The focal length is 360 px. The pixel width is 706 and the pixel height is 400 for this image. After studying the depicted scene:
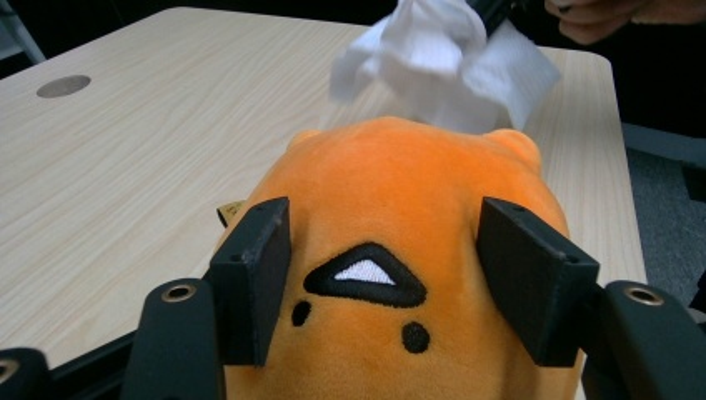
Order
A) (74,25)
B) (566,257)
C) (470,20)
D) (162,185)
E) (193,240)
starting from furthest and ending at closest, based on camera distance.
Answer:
(74,25), (162,185), (193,240), (470,20), (566,257)

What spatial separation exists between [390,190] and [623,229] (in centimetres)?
18.8

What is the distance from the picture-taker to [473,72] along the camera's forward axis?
19.4 centimetres

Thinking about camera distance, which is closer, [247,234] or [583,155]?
[247,234]

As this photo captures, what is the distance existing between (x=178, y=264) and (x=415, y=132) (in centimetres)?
15.7

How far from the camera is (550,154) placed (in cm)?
26.0

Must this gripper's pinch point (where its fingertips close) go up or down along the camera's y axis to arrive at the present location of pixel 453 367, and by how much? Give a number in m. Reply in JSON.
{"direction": "down", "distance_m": 0.031}

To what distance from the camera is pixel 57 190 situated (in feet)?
0.829

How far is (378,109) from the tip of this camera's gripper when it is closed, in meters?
0.219

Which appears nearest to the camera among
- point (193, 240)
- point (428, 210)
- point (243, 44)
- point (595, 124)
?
point (428, 210)

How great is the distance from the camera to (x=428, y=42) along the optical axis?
18.7 centimetres

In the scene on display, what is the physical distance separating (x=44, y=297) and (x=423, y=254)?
0.212 metres

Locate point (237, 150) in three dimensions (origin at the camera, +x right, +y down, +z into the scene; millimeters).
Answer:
(-88, -37, 278)

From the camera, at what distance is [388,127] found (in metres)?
0.119

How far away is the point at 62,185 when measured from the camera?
256mm

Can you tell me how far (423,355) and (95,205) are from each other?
247 mm

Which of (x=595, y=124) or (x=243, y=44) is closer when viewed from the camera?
(x=595, y=124)

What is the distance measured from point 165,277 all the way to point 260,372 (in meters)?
0.140

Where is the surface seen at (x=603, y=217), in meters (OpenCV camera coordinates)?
(0.152, 0.011, 0.216)

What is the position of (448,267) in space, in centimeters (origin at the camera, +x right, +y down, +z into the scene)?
(2.5, 1.7, 9.1)

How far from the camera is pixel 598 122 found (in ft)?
0.940

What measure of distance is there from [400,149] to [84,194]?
24.6 centimetres

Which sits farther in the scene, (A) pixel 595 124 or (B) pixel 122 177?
(A) pixel 595 124

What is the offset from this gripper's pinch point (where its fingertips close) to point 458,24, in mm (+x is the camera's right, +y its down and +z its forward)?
(45, -97, 72)

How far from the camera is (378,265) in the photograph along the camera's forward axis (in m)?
0.089

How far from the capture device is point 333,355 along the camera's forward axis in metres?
0.081

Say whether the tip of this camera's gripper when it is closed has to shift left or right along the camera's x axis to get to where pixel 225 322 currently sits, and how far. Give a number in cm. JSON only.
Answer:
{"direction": "left", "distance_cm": 3.4}
